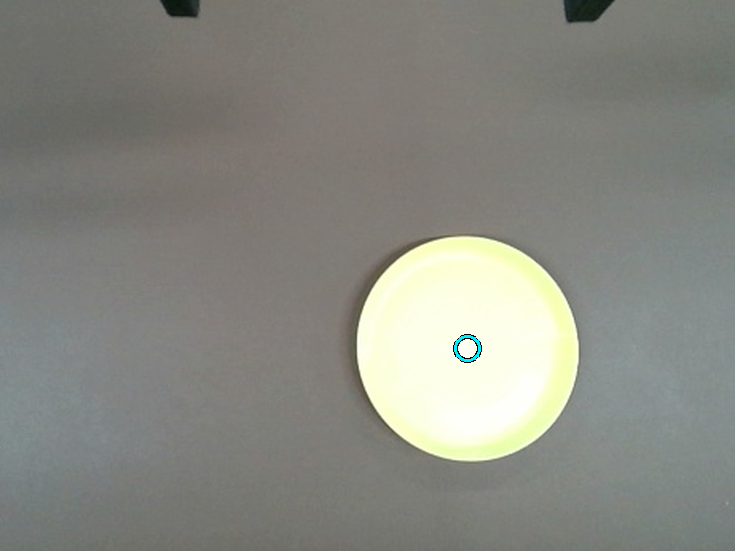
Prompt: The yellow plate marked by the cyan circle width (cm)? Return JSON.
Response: {"value_cm": 18.9}

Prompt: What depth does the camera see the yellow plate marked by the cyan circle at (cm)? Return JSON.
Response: {"value_cm": 53.1}

